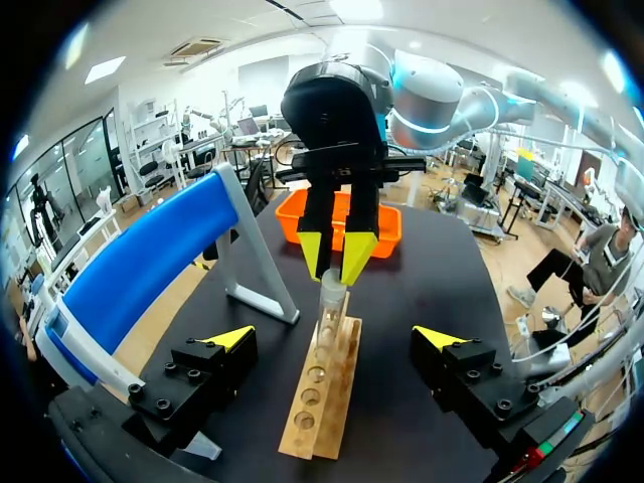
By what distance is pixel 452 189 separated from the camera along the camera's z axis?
9.077 ft

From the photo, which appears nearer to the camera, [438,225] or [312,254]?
[312,254]

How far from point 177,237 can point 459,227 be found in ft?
2.399

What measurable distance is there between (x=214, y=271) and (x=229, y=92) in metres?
6.374

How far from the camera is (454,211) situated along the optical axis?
201.8 centimetres

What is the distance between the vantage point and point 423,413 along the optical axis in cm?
23.2

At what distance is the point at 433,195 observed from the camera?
2.442m

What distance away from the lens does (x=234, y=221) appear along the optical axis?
0.231 m

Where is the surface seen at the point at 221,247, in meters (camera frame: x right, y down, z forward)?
(-0.169, -0.008, 0.298)

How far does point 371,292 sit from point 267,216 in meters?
0.399

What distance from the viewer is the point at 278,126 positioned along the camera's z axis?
14.997 ft

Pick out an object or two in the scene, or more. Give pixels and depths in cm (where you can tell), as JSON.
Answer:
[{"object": "rack", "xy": [320, 391], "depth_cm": 20.0}, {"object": "tube", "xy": [331, 302]}]

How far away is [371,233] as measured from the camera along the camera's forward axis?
0.170 m

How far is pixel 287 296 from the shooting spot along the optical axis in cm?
32.3

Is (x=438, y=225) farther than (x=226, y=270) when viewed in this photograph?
Yes

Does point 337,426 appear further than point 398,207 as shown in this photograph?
No

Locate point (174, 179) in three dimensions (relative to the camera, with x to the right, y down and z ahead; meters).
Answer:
(-3.220, -1.485, 3.314)

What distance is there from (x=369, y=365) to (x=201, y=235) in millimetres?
299
